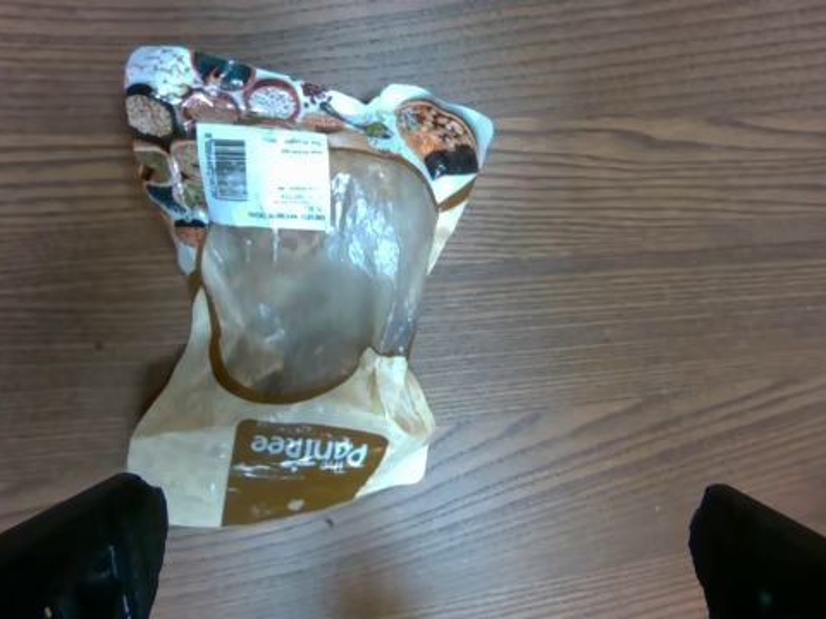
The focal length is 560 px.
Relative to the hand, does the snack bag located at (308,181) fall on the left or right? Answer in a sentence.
With the gripper as reference, the snack bag located at (308,181) sits to the left.
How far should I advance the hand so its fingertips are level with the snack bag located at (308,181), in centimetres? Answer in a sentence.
The along-axis distance from the fingertips to the snack bag located at (308,181) works out to 14.8 centimetres.
